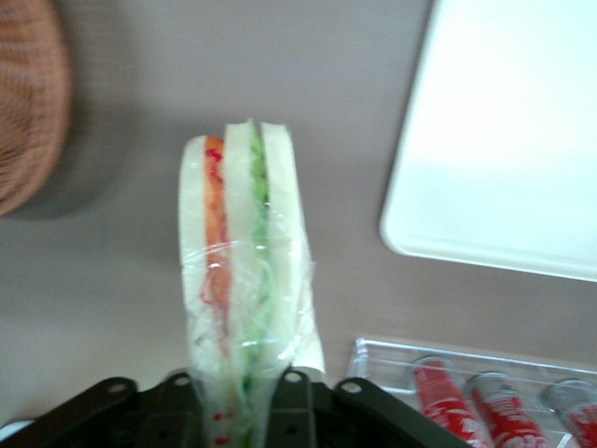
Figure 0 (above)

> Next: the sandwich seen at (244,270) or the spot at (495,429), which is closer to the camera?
the sandwich seen at (244,270)
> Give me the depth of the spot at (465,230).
36.2 centimetres
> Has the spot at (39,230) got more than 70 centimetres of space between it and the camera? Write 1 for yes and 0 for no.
0
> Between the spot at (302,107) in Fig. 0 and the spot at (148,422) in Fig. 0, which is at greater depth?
the spot at (302,107) in Fig. 0
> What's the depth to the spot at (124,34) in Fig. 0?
30.5 centimetres
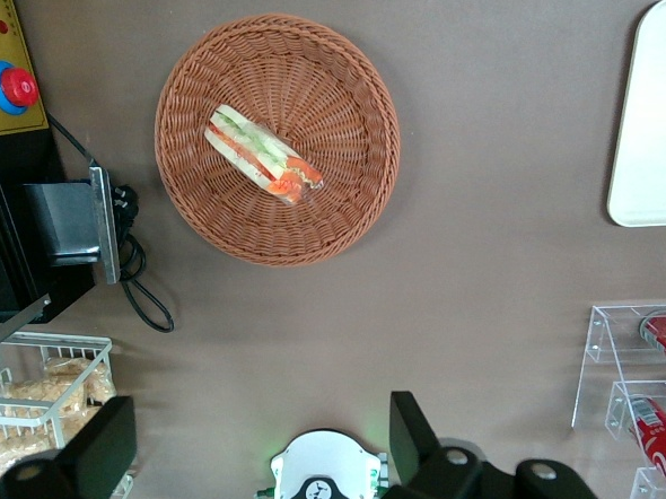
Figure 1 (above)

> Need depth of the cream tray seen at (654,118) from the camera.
53.5 centimetres
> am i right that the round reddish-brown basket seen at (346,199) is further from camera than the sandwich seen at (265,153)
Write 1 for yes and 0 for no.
1
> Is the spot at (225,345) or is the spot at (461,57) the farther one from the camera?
the spot at (225,345)
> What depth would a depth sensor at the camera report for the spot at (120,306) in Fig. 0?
42.1 centimetres
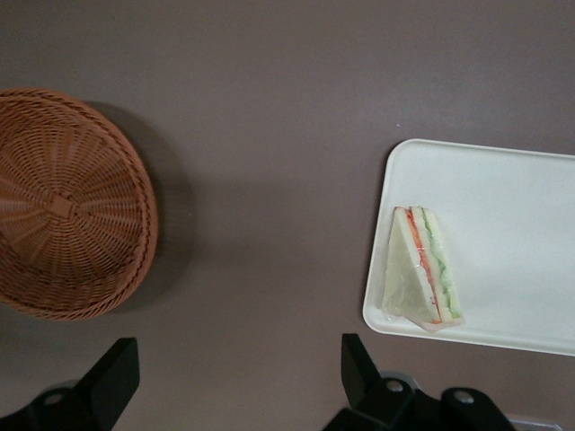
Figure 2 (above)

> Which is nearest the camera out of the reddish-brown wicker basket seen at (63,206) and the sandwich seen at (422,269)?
the sandwich
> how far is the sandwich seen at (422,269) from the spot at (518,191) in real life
17.0 centimetres
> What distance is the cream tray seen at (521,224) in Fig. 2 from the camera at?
44.6 centimetres
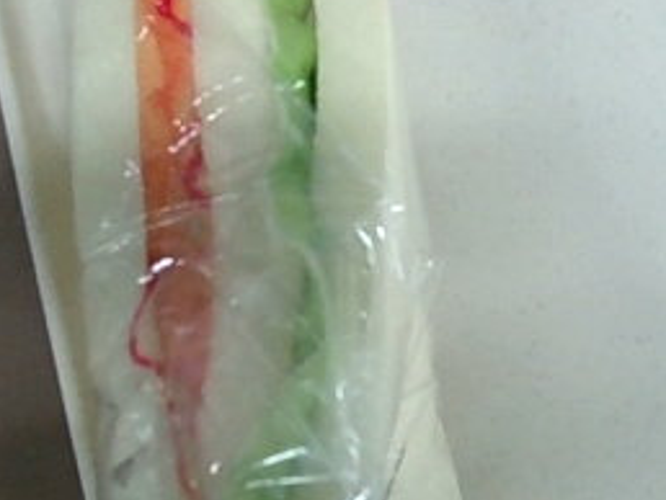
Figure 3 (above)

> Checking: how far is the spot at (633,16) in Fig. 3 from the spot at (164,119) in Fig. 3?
11.2 centimetres
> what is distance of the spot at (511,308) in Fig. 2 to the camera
47.1 centimetres
